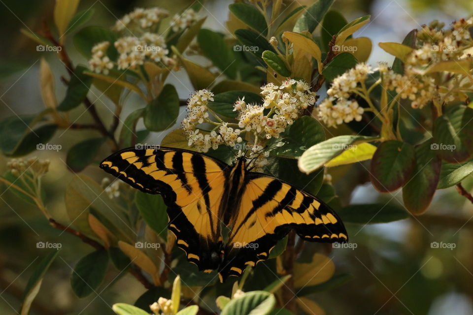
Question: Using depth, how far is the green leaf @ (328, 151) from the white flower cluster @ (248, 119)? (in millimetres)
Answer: 39

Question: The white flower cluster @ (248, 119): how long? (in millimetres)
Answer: 47

